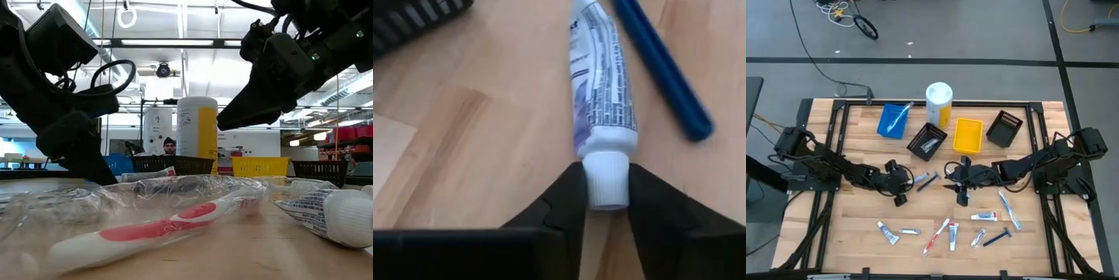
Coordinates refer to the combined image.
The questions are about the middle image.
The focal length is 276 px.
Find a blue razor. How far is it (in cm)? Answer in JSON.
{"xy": [657, 55], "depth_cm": 12.9}
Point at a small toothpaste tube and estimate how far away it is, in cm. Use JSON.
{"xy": [599, 93], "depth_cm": 10.2}
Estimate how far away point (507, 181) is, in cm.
11.3
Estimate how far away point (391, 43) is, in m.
0.13
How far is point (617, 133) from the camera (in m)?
0.10
